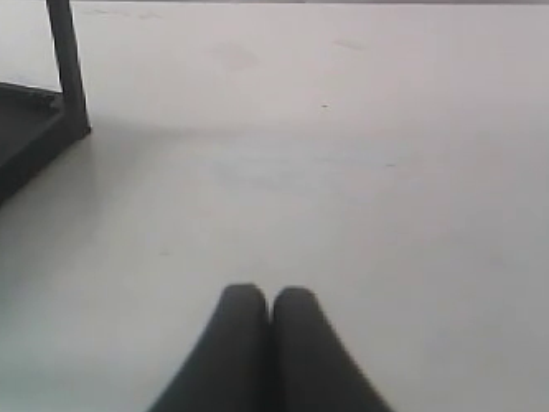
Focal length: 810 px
What's farther from the viewpoint: the surface at (x=211, y=261) or the surface at (x=55, y=142)? Probably the surface at (x=55, y=142).
What's the straight distance from the surface at (x=211, y=261) over to the surface at (x=432, y=88)? approx 232 mm
camera to the surface at (x=534, y=55) distance pls The surface at (x=534, y=55) sits about 600 mm away.
Tell me the distance from the viewpoint to the surface at (x=126, y=152). I'd estimate 515 mm.
